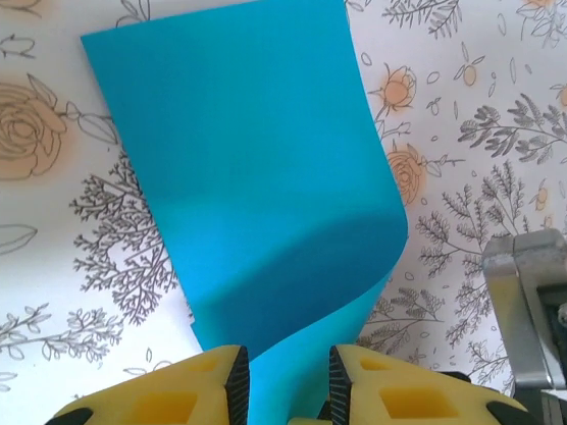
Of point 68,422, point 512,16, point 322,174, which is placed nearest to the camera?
point 68,422

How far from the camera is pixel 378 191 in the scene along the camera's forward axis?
17.1 cm

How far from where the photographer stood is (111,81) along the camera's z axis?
117mm

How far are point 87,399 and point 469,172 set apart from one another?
195 mm

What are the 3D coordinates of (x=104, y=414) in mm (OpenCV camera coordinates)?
(-28, 32, 62)

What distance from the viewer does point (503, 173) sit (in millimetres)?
218

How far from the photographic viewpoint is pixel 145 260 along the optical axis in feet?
0.428

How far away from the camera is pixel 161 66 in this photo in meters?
0.122

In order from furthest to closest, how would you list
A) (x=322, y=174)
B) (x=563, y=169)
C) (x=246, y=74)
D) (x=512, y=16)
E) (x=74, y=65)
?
1. (x=563, y=169)
2. (x=512, y=16)
3. (x=322, y=174)
4. (x=246, y=74)
5. (x=74, y=65)

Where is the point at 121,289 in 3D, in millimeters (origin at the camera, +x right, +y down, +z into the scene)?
(-52, 25, 128)

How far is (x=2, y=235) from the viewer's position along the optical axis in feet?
0.361

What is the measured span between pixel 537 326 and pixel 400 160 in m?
0.092

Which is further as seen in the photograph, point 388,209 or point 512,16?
point 512,16

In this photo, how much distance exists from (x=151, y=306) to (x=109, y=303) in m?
0.013

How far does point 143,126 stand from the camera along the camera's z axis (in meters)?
0.123

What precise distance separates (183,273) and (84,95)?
6.4 cm

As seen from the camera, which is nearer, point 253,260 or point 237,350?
point 237,350

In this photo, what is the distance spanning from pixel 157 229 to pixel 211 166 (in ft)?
0.090

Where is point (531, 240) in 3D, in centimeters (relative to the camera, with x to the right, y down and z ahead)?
(7.9, 0.9, 12.5)

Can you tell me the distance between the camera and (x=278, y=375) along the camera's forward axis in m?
0.156

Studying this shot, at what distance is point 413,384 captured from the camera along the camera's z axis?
2.74 inches

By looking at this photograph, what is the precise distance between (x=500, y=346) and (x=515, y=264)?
0.164 meters

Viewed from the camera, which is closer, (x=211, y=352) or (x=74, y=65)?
(x=211, y=352)
